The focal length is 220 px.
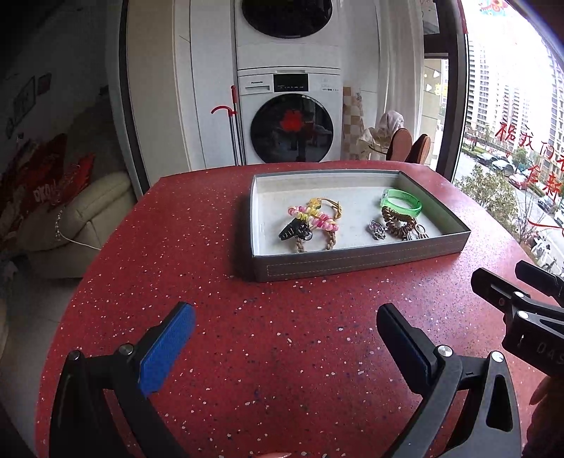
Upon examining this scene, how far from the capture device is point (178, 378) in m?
0.137

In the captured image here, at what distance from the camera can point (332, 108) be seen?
1093 millimetres

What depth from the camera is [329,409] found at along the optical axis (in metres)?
0.120

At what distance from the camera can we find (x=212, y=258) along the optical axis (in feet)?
0.826

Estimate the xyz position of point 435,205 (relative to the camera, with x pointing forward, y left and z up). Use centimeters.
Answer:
(29.1, -24.5, 5.8)

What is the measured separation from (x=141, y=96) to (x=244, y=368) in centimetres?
113.5

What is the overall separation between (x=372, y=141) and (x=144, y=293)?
1.143 metres

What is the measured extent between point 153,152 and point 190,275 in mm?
971

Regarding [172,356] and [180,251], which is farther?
[180,251]

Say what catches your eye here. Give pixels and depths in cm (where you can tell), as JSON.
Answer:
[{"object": "brown coil hair tie", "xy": [398, 222]}, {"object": "red speckled table", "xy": [282, 352], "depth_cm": 15.9}, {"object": "sofa", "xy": [81, 218]}, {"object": "green bangle", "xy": [401, 201]}, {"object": "braided cord", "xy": [331, 241]}, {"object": "pink-yellow coil band", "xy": [310, 217]}]

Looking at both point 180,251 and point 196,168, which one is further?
point 196,168

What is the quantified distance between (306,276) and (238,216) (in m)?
0.156

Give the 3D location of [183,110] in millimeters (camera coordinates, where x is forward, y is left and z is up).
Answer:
(827, 484, 625)

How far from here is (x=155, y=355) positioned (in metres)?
0.066

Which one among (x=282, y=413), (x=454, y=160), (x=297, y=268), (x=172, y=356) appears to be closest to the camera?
(x=172, y=356)

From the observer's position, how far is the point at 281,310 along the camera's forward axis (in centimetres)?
19.3

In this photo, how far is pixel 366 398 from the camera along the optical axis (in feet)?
0.402

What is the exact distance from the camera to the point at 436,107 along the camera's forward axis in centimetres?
95.2
